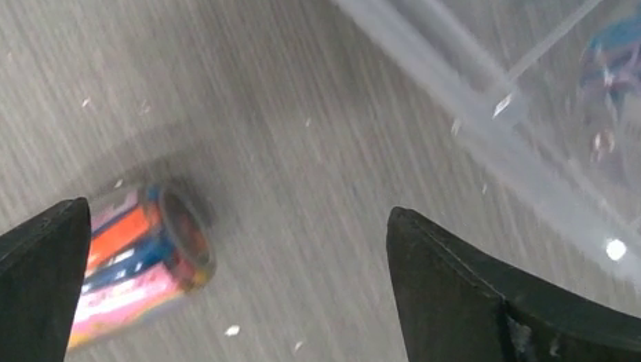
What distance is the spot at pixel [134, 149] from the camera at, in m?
0.226 m
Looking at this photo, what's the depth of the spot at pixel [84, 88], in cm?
21.6 cm
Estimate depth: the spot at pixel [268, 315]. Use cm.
25.8 cm
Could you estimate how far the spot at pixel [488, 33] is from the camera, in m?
0.232 m
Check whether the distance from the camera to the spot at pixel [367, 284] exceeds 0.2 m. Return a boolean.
true
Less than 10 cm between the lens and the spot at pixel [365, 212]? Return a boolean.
false
